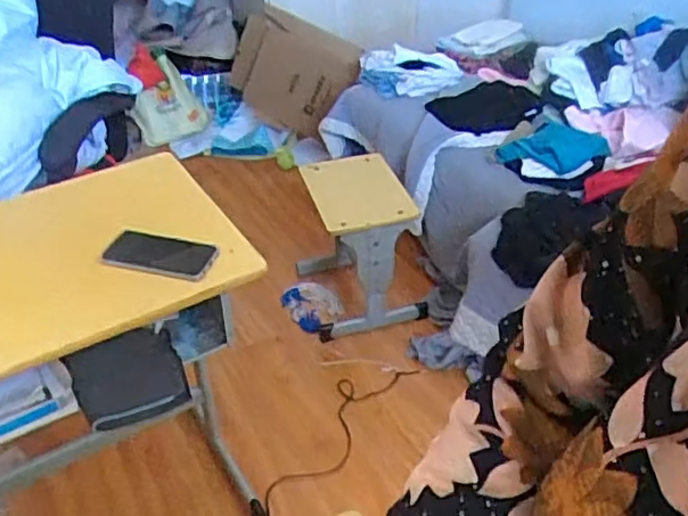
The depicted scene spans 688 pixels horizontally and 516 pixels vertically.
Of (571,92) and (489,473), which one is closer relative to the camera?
(489,473)

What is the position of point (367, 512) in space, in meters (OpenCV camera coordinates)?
(0.050, 0.546, 1.463)

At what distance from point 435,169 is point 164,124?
54.07 inches

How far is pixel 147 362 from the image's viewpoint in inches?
42.76

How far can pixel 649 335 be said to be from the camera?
29.8 centimetres

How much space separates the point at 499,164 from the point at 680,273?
1.647 m

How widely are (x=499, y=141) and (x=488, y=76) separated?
0.379 metres

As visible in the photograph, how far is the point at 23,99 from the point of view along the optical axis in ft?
4.529

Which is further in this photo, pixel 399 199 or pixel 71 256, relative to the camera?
pixel 399 199

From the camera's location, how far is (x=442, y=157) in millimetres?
1909

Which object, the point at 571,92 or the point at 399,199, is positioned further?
the point at 571,92

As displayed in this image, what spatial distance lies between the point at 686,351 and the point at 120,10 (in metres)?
2.576

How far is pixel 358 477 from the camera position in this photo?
60.59 inches

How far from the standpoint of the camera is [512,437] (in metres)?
0.355

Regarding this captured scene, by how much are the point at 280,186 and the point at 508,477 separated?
2.197 meters

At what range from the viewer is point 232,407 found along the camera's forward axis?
5.332ft

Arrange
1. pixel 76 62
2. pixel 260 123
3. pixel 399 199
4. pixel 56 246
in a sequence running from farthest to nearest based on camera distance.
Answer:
pixel 260 123 > pixel 399 199 > pixel 76 62 > pixel 56 246

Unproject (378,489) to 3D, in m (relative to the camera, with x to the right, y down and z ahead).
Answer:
(0.077, 0.513, 1.510)

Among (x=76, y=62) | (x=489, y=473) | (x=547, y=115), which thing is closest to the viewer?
(x=489, y=473)

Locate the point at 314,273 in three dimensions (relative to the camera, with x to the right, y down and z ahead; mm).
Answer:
(-90, 49, 2109)

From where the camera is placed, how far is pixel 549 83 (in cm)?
202.5

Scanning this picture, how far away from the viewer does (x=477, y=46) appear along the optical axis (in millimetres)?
2248

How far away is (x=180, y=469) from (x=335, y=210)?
0.708 metres
